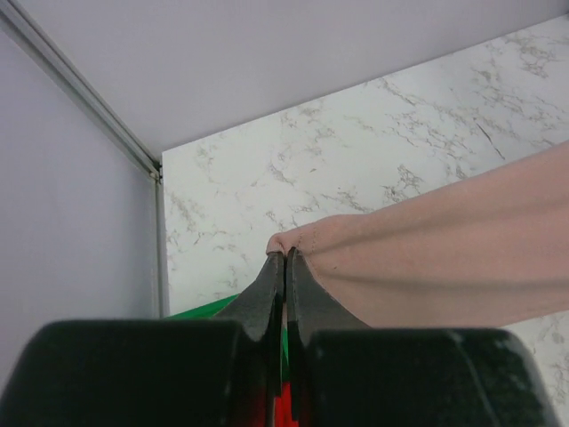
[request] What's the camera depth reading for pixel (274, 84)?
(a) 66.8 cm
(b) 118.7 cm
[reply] a
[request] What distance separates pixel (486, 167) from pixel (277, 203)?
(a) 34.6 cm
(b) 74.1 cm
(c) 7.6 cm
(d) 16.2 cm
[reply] a
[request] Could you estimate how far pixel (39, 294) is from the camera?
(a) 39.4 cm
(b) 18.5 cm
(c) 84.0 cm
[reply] a
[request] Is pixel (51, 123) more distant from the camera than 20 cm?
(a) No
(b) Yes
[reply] b
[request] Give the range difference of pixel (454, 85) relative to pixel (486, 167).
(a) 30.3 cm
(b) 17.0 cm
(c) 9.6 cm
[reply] c
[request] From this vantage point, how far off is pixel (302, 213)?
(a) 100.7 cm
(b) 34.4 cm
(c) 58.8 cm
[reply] c
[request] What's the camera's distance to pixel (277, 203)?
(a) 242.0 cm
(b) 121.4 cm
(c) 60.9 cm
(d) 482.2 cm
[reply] c
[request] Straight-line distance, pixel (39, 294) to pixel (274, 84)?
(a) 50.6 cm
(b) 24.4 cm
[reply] a
